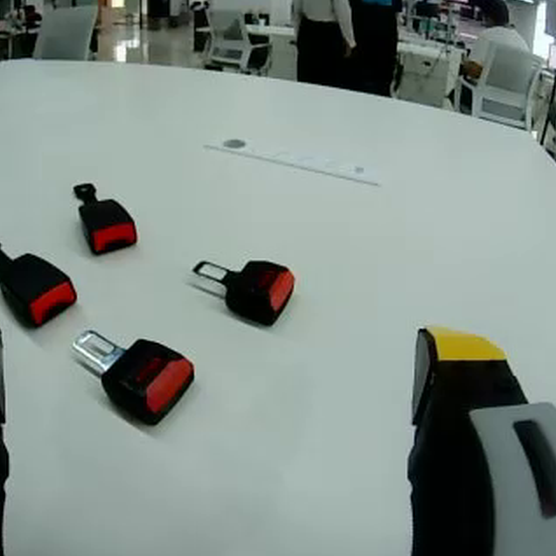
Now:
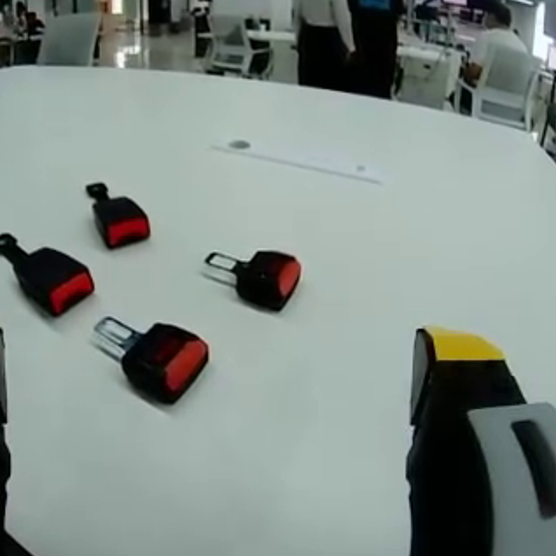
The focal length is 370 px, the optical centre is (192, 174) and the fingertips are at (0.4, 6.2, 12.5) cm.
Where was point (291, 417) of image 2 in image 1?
[279, 437]
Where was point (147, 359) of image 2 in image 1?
[127, 379]
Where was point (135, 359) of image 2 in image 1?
[115, 378]
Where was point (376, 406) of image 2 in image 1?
[370, 423]
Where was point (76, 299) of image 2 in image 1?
[57, 310]
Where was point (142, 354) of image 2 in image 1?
[123, 373]
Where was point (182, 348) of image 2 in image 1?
[165, 368]
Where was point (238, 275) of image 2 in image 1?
[228, 286]
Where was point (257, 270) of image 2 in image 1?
[248, 282]
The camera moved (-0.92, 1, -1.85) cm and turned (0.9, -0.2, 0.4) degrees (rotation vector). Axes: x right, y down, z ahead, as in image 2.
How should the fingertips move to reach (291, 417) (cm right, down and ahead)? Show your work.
Match in image 1: (279, 437)
Lens distortion: too large to triangulate
Depth by eye ≈ 20.6 cm
Right of the camera ≈ 6.7 cm
Down from the camera ≈ 16.6 cm
Offset = (right, down, depth) - fingertips = (6.7, 16.6, 20.6) - (0.4, 6.2, 12.5) = (6.3, 10.4, 8.1) cm
If I closed now, would that point be between the fingertips? no
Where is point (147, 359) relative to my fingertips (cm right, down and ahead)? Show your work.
Match in image 1: (127, 379)
Lens distortion: too large to triangulate
Depth by eye ≈ 22.8 cm
Right of the camera ≈ -3.1 cm
Down from the camera ≈ 12.6 cm
Offset = (right, down, depth) - fingertips = (-3.1, 12.6, 22.8) - (0.4, 6.2, 12.5) = (-3.5, 6.4, 10.3) cm
If I closed now, would that point be between the fingertips? no
